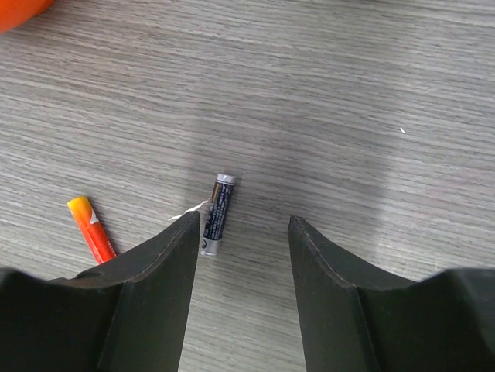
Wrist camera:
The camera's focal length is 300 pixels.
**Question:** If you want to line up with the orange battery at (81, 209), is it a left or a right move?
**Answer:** left

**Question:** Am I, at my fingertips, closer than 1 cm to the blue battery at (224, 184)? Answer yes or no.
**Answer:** no

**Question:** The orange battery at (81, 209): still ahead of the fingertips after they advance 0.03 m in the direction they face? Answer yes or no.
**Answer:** no

